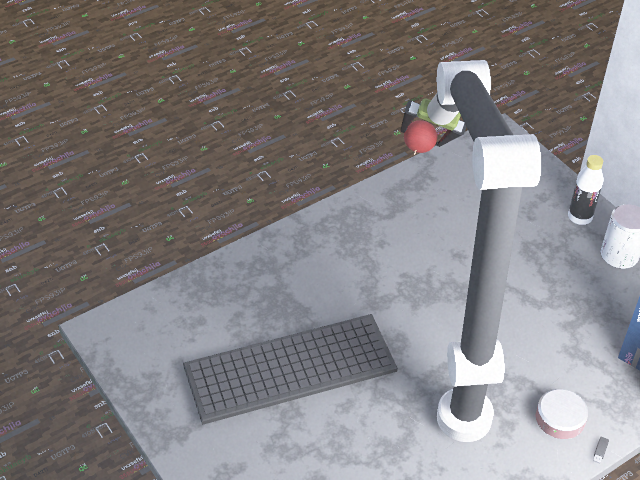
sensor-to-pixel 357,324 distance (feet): 6.8
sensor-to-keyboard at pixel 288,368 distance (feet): 6.5
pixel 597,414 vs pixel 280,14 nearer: pixel 597,414
